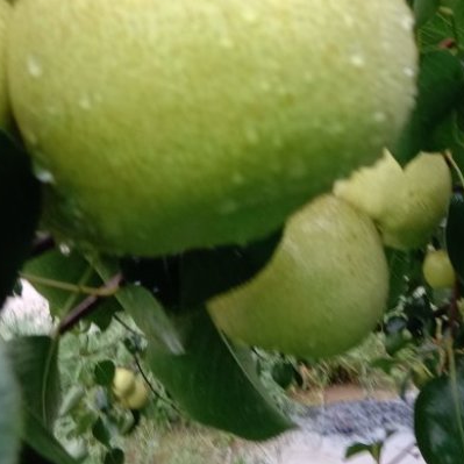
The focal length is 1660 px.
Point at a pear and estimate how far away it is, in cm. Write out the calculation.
Pixel: (313, 286)
Endpoints: (242, 344), (377, 232)
Size in pixels = sqrt((377 - 242)^2 + (344 - 232)^2) = 175 px
Physical size: about 6.4 cm
Depth = focal length * physical size / size in pixels = 1660 * 6.4 / 175 = 60.7 cm
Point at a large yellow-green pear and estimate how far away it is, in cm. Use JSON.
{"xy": [207, 55], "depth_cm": 39.3}
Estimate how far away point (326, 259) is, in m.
0.606
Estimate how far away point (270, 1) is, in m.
0.396
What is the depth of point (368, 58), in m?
0.403
